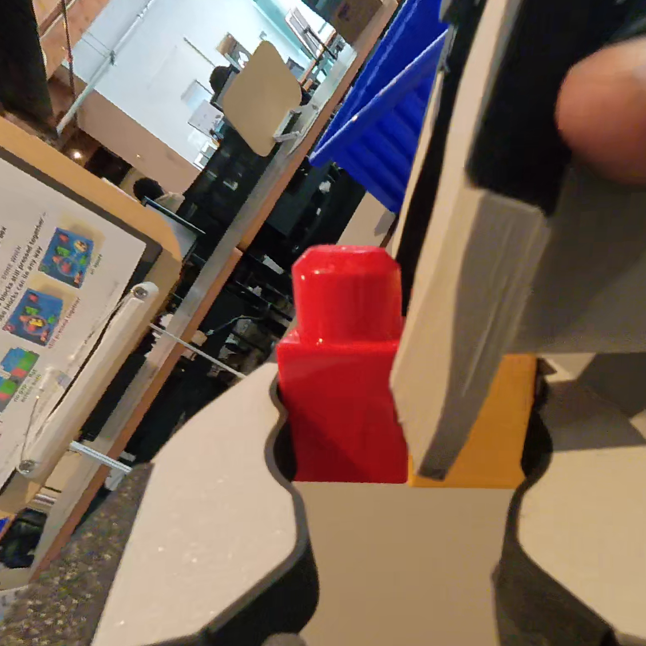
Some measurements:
[request] What is the direct line distance between the point at [321, 383] and the point at [373, 341] (cm)?
[reply] about 1.6 cm
[request] The point at [14, 89] and the point at [321, 383]: which of them is farther from the lens?
[reply] the point at [14, 89]
[request] How long would a straight line from the point at [240, 293] to the point at [221, 409] be (cm)?
[reply] about 173.3 cm
[request] Give the depth of the point at [391, 297] relative to the camera. Measure in cm.
[reply] about 11.1 cm
